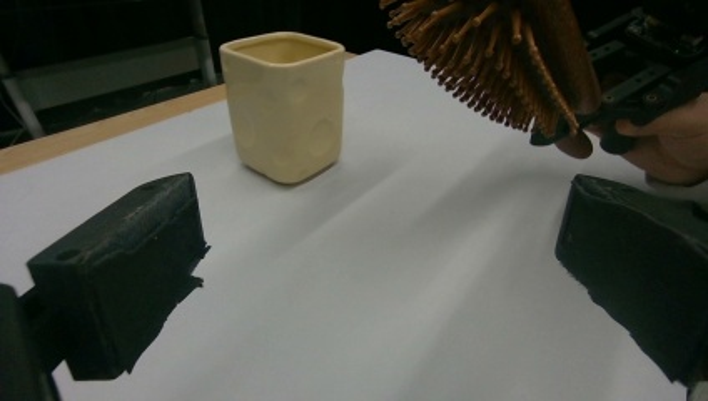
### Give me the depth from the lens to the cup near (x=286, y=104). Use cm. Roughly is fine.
It's 27 cm away.

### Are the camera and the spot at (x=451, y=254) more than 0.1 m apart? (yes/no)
Yes

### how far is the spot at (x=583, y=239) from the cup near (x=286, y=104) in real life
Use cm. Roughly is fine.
It's about 23 cm.

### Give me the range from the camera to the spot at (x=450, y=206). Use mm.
315 mm from the camera.

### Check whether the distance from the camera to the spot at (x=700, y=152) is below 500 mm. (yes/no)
Yes

